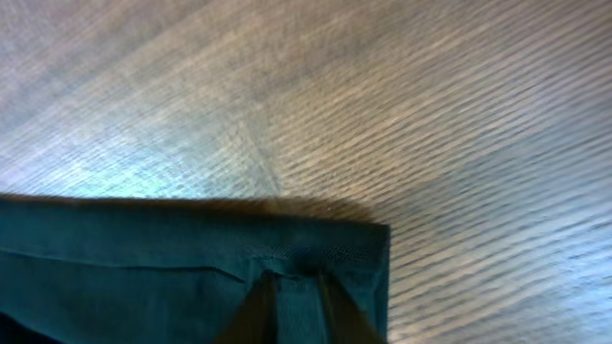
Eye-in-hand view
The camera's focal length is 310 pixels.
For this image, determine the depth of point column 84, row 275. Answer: 0.130 m
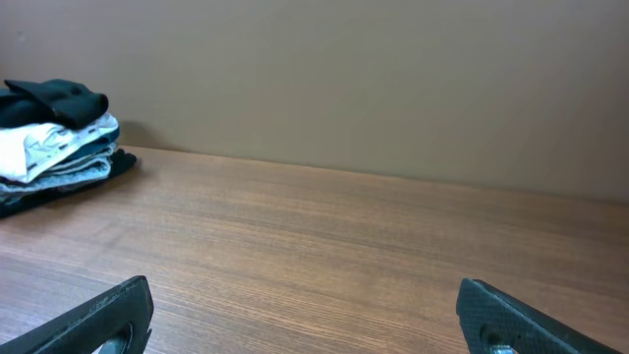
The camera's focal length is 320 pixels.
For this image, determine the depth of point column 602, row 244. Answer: 0.426 m
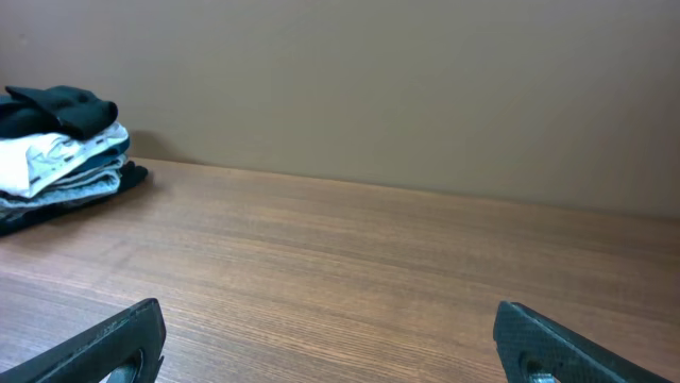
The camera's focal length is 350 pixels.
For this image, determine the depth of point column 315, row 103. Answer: 0.608 m
